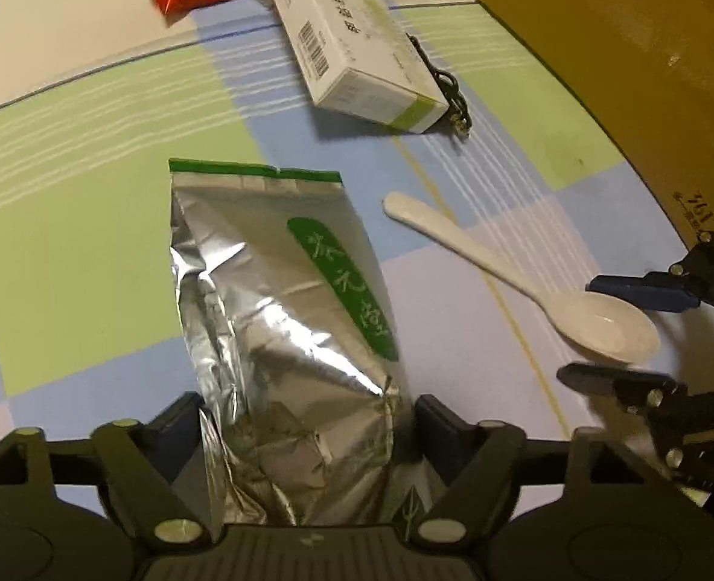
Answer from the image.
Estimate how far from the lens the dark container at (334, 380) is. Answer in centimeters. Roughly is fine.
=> I can't see the dark container here.
Out of the foil pouch at (289, 293) and the surface at (302, 53), which one is the farther away?
=> The surface at (302, 53) is more distant.
